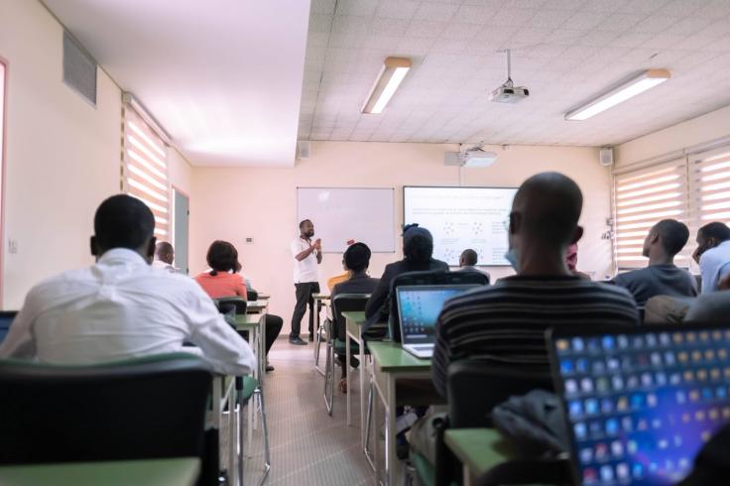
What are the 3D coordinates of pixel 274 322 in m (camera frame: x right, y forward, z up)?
(-0.81, 4.42, -0.71)

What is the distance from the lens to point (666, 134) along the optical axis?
6.83 meters

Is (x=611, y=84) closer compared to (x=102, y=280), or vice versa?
(x=102, y=280)

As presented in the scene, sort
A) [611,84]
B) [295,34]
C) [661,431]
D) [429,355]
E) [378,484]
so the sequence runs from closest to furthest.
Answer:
[661,431] → [429,355] → [378,484] → [295,34] → [611,84]

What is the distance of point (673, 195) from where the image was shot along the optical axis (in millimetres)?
6680

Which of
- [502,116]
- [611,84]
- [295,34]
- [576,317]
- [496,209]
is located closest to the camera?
[576,317]

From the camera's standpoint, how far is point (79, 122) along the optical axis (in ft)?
11.1

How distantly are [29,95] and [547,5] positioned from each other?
131 inches

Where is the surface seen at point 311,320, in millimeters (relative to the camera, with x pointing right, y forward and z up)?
(-728, 6824, -1069)

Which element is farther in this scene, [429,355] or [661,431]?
[429,355]

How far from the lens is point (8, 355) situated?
1302mm

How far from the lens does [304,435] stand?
307 cm

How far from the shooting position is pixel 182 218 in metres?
6.73

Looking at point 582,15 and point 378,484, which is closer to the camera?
point 378,484

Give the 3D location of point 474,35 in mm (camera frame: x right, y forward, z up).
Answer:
(868, 3938, 1646)

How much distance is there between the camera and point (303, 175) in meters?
7.34

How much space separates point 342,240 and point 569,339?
22.1 feet

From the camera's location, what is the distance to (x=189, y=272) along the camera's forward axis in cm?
725

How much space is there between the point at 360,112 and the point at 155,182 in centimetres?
247

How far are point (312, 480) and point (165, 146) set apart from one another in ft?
14.7

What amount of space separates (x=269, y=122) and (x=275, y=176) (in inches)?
91.4

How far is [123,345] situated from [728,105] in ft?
22.8

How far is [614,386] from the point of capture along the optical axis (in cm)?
66
